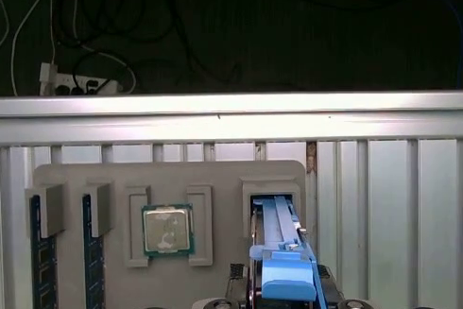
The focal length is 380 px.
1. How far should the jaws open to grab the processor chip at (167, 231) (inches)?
about 1.4 in
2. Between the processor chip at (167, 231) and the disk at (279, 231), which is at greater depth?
the processor chip
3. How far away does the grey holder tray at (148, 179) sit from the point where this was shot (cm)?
about 28.2 cm
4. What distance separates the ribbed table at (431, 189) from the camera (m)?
about 0.296 m
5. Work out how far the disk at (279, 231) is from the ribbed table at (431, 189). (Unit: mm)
about 169 mm
